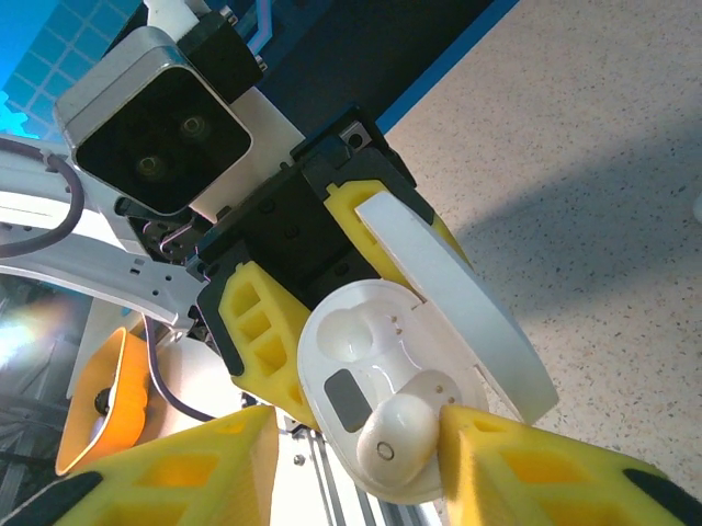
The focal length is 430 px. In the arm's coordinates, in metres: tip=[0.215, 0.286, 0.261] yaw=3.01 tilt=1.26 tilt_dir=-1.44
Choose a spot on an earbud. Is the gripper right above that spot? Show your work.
Earbud: pixel (395, 439)
Spot straight below the gripper: (361, 427)
Offset right in the picture ≈ 0.009 m
Offset up in the picture ≈ -0.004 m
Picture right, in the arm's axes = (cos(yaw), sin(yaw)) = (cos(3.01), sin(3.01)) = (-0.991, 0.131)
Picture up, in the arm's axes = (-sin(yaw), cos(yaw)) = (-0.131, -0.991)
Move = offset right × picture right + offset up × picture up = 0.009 × (-0.991, 0.131) + (-0.004) × (-0.131, -0.991) = (-0.008, 0.005) m
Target = tip + move = (0.215, 0.286) + (-0.008, 0.005) = (0.207, 0.291) m
Distance to move = √((-0.008)² + 0.005²) = 0.009 m
Lined up (within 0.02 m)? 0.009 < 0.02, so yes
